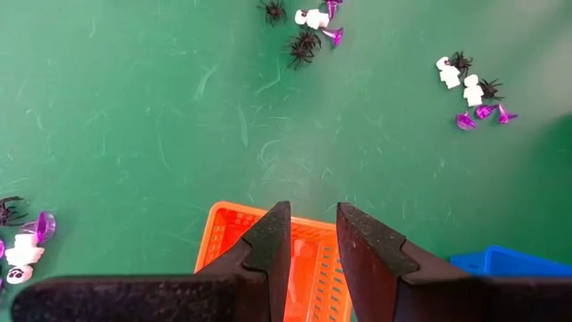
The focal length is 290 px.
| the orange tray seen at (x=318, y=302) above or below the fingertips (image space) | Below |
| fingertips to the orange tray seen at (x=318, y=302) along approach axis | 9.5 centimeters |
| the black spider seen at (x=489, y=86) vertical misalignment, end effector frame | 2.6 centimeters up |
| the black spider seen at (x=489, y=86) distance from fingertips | 33.8 centimeters |
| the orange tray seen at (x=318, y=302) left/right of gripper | Right |
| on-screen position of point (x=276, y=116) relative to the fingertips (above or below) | Above |
